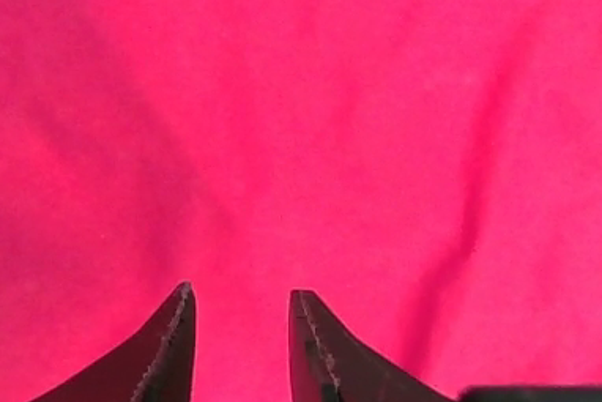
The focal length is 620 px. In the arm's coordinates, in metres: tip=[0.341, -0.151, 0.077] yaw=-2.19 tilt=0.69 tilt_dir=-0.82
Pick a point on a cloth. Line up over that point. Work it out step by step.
Cloth: at (435, 85)
Going straight down, the gripper lands at: (218, 242)
Error right in the image ~ 0.073 m
Error up in the image ~ 0.052 m
Image right, in the arm's axes = (cos(yaw), sin(yaw)) = (cos(-2.19), sin(-2.19)) = (-0.580, -0.814)
Image up, in the arm's axes = (-sin(yaw), cos(yaw)) = (0.814, -0.580)
Move = error right * image right + error up * image up = 0.073 * (-0.580, -0.814) + 0.052 * (0.814, -0.580) = (0.000, -0.090) m
New position = tip + move = (0.341, -0.151) + (0.000, -0.090) = (0.341, -0.241) m
Length of the move = sqrt(0.000**2 + (-0.090)**2) = 0.090 m
Lined up before the move (within 0.02 m)? 0.090 >= 0.02, so no
